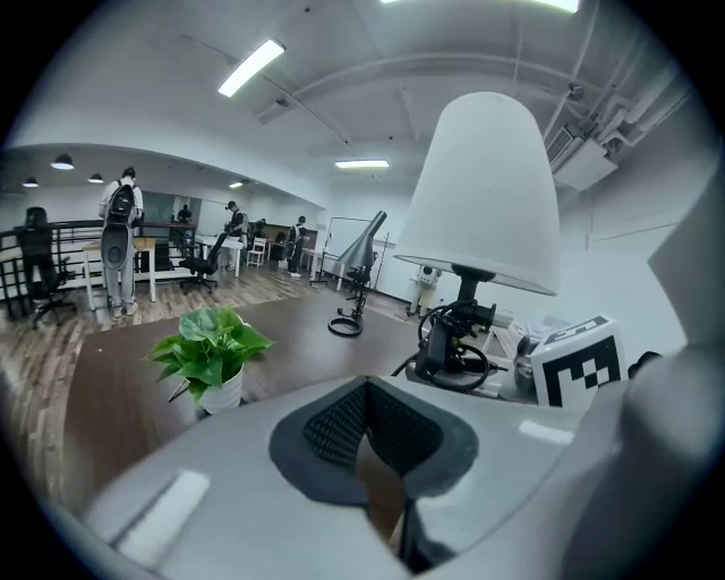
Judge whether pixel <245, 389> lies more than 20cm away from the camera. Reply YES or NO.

YES.

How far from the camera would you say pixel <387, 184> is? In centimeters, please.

385.4cm.

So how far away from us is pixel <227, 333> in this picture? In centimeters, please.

21.4cm.

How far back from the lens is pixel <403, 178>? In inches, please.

140.4in.

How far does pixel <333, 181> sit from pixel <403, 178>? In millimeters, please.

1998mm.

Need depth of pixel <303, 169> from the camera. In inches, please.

135.4in.

